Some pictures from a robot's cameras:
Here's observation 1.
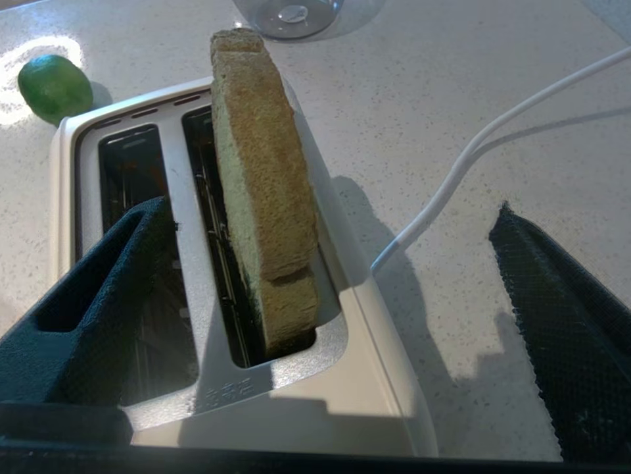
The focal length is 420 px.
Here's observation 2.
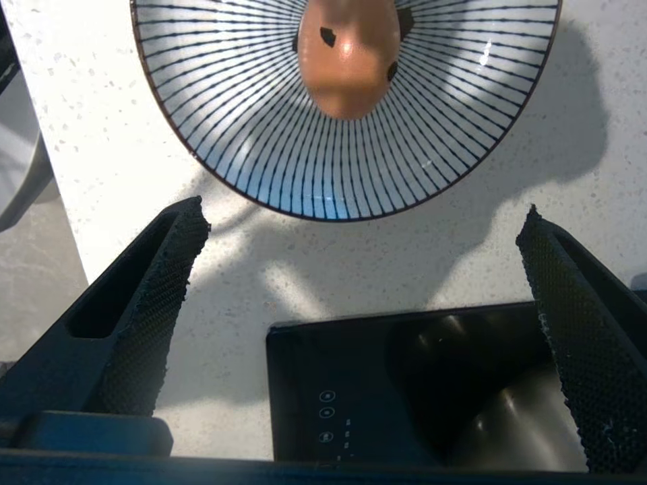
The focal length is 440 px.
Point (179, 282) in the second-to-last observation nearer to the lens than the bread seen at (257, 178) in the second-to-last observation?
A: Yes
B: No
B
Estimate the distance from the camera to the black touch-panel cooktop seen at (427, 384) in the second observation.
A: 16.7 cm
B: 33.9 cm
B
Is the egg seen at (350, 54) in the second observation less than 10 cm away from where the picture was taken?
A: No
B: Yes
A
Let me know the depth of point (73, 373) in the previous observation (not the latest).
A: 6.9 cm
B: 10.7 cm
A
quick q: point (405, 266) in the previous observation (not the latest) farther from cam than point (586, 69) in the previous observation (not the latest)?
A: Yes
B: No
B
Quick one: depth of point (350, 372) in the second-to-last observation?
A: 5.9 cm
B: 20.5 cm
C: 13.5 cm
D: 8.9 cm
C
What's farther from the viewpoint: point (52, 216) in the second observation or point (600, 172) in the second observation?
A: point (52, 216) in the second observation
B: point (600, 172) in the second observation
A
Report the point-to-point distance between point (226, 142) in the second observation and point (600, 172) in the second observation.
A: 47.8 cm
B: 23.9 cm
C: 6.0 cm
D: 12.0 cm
B
